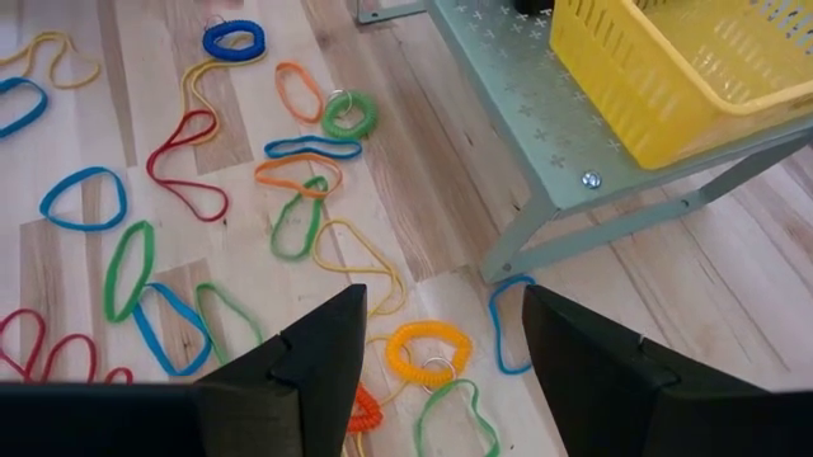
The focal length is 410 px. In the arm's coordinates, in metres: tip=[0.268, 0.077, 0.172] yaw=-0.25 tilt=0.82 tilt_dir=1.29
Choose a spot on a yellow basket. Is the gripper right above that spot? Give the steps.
Yellow basket: pixel (690, 69)
Where the gripper would land: (414, 383)
Offset right in the image ≈ 0.086 m
Offset up in the image ≈ 0.082 m
Image right, in the arm's axes = (cos(yaw), sin(yaw)) = (cos(-0.25), sin(-0.25)) = (0.969, -0.247)
Image up, in the arm's axes = (-sin(yaw), cos(yaw)) = (0.247, 0.969)
Move = offset right × image right + offset up × image up = 0.086 × (0.969, -0.247) + 0.082 × (0.247, 0.969) = (0.104, 0.058) m
New position = tip + move = (0.268, 0.077) + (0.104, 0.058) = (0.372, 0.135) m
Length of the move = √(0.104² + 0.058²) = 0.119 m
Lined up (within 0.02 m)? 0.119 ≥ 0.02, so no
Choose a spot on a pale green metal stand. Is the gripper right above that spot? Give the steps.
Pale green metal stand: pixel (582, 173)
Where the gripper would land: (414, 383)
Offset right in the image ≈ 0.072 m
Offset up in the image ≈ 0.078 m
Image right, in the arm's axes = (cos(yaw), sin(yaw)) = (cos(-0.25), sin(-0.25)) = (0.969, -0.247)
Image up, in the arm's axes = (-sin(yaw), cos(yaw)) = (0.247, 0.969)
Move = offset right × image right + offset up × image up = 0.072 × (0.969, -0.247) + 0.078 × (0.247, 0.969) = (0.089, 0.058) m
New position = tip + move = (0.268, 0.077) + (0.089, 0.058) = (0.357, 0.135) m
Length of the move = √(0.089² + 0.058²) = 0.106 m
Lined up (within 0.02 m)? 0.106 ≥ 0.02, so no
